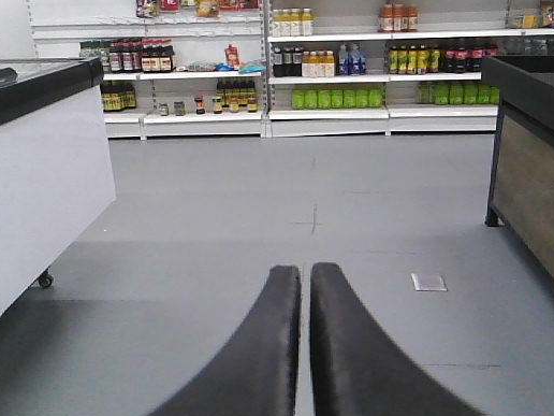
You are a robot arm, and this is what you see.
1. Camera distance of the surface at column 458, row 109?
3.8 metres.
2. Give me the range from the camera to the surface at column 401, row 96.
4.0 metres.
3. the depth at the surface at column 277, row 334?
0.1 metres.
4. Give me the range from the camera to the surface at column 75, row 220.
1.7 metres.
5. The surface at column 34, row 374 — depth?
1.6 metres.
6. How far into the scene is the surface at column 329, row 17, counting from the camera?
3.9 metres.
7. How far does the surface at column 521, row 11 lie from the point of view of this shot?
3.8 metres.
